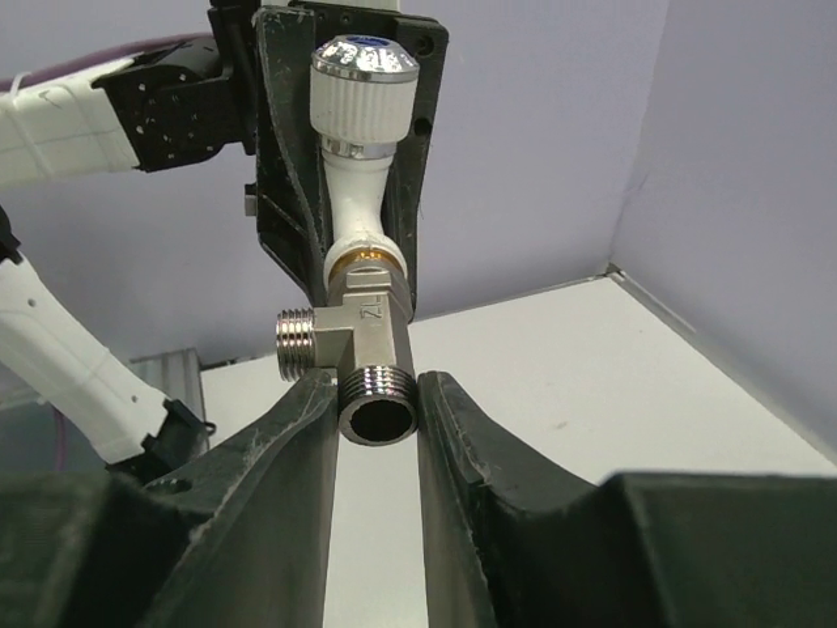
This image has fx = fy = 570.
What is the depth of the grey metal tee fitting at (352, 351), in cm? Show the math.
Actual span: about 3.6 cm
Edge pixels: (277, 355), (409, 349)
Span in the image = sqrt((409 - 277)^2 + (355 - 349)^2) = 132 px
Depth = focal length * actual span / span in the image = 570 * 3.6 / 132 = 15.5 cm
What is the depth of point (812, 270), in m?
0.67
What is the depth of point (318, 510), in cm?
10.4
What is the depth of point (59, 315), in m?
0.47
